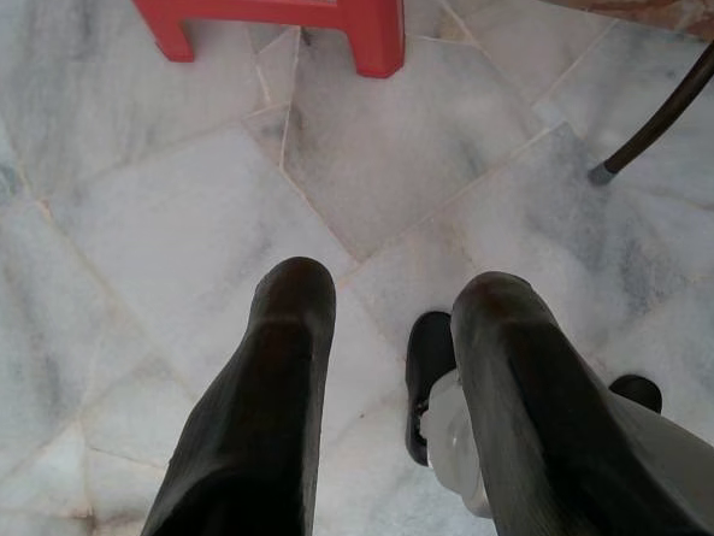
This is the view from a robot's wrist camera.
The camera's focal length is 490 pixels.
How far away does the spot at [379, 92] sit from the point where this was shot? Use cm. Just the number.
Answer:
65.9
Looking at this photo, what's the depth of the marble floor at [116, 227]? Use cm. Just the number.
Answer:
67.3
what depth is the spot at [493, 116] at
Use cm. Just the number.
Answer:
65.1
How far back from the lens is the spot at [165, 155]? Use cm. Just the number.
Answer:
67.3
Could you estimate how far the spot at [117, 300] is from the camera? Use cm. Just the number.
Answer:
66.8
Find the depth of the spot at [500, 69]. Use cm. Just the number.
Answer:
65.3
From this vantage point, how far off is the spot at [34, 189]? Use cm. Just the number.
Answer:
68.5
